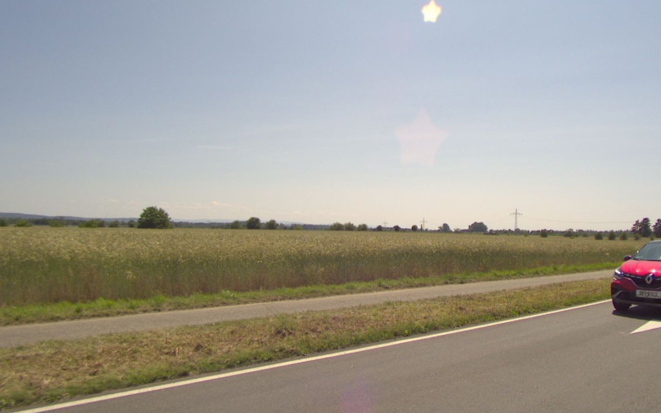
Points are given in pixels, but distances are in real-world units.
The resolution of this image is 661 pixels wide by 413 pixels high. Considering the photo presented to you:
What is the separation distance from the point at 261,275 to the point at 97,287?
457cm

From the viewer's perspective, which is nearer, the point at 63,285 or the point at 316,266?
the point at 63,285

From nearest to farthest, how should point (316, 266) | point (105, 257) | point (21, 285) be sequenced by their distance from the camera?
point (21, 285), point (105, 257), point (316, 266)

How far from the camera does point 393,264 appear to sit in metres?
18.2

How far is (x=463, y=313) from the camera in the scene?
9.25 metres

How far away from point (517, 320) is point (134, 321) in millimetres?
7345

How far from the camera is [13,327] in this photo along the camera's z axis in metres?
9.16

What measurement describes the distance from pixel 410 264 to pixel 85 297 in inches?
444

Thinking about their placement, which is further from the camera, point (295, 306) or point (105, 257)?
point (105, 257)

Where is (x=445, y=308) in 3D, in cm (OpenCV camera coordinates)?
(244, 209, 1019)

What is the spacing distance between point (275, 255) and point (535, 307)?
8.15 meters

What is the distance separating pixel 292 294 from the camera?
13.3m

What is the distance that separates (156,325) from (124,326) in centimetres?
56

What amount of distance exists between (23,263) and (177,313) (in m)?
4.28

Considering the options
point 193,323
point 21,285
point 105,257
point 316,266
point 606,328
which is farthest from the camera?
point 316,266

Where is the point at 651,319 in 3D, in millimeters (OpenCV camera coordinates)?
(6199, 2083, 9102)

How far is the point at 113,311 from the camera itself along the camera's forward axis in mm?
10543

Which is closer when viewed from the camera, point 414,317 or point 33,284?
point 414,317

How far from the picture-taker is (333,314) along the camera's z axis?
30.8ft

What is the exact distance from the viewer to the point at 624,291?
10.1m

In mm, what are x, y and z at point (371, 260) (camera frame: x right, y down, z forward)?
(1497, 1874, 17573)

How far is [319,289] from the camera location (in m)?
14.0

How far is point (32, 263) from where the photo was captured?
11.8 meters
